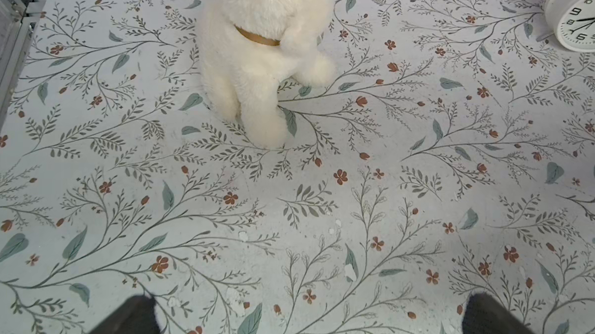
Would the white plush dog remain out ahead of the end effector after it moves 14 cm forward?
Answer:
yes
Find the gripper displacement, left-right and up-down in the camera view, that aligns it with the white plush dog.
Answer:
4.7 cm to the left and 3.1 cm up
